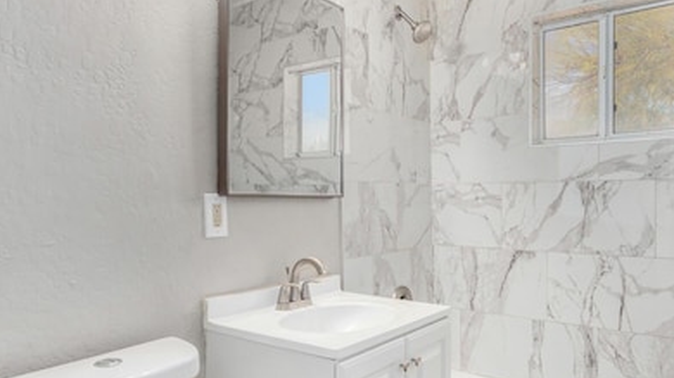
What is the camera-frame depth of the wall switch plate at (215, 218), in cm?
155.6
